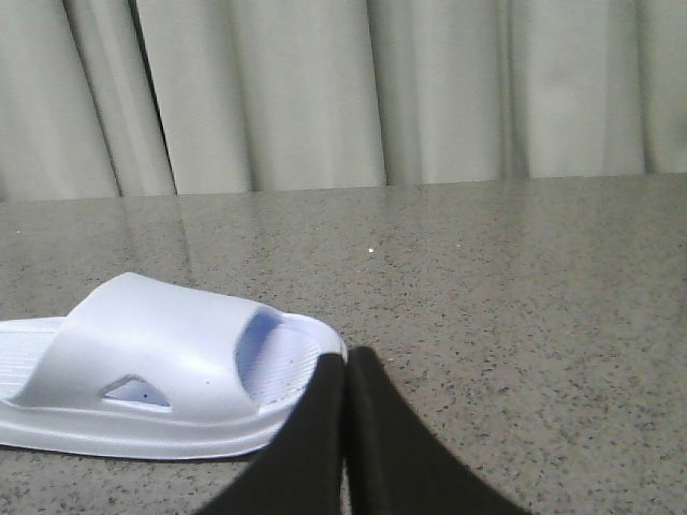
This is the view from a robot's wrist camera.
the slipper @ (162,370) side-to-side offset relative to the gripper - 7.9 cm to the left
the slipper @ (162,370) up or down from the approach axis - down
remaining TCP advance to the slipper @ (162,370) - 9.6 cm
